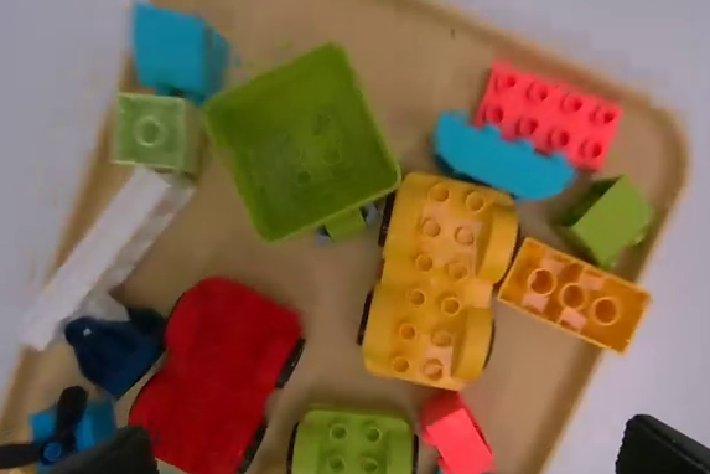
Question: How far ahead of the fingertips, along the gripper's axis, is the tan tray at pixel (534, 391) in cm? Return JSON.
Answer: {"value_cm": 12.8}

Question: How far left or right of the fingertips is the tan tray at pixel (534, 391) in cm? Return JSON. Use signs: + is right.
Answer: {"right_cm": 7.8}

